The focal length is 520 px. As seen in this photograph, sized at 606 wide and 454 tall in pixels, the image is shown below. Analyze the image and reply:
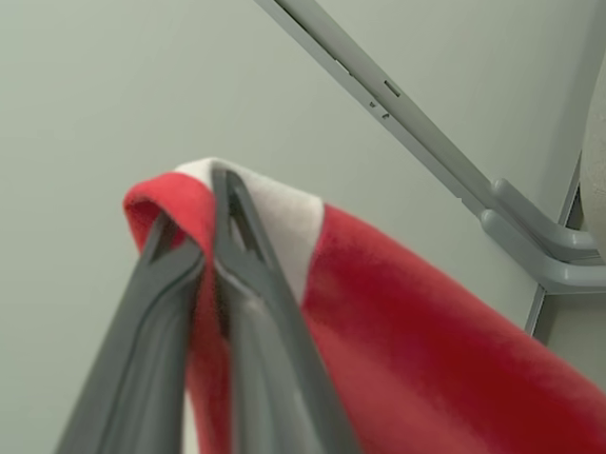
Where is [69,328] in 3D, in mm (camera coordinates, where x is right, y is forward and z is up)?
(-222, 481, -99)

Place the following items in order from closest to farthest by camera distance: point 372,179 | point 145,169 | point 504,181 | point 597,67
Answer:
point 145,169 < point 372,179 < point 504,181 < point 597,67

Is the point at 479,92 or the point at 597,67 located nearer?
the point at 479,92

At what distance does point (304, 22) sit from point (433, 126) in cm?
25.7

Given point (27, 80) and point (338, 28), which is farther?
point (338, 28)

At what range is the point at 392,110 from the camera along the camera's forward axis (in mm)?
800

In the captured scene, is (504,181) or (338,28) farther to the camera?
(504,181)

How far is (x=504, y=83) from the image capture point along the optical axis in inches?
37.25

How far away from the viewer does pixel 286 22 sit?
0.721 meters

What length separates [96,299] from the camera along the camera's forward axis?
501 mm

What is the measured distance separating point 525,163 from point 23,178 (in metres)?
0.787

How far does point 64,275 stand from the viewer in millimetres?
483

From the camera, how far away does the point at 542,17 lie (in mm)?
1043

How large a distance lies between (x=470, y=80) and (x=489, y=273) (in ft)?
1.020

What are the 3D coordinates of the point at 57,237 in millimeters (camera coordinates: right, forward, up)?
(-238, 481, -13)

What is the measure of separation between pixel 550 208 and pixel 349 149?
16.01 inches

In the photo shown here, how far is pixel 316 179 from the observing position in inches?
27.32

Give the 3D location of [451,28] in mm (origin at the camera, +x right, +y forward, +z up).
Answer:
(247, 897, 331)

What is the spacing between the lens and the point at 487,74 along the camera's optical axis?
36.45 inches

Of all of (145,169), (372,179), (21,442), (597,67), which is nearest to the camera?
(21,442)

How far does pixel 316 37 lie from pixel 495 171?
0.364m

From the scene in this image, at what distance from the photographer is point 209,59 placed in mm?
629

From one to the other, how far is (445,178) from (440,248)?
0.365 ft
